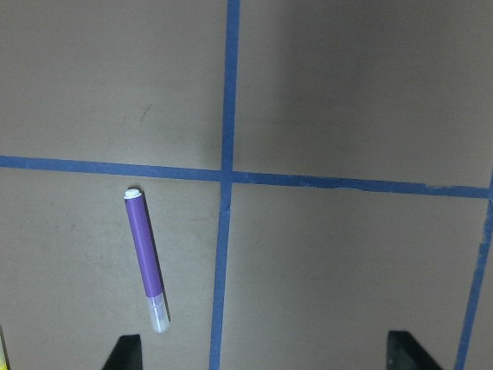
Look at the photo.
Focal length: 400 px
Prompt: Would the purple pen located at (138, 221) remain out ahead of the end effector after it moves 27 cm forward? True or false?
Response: False

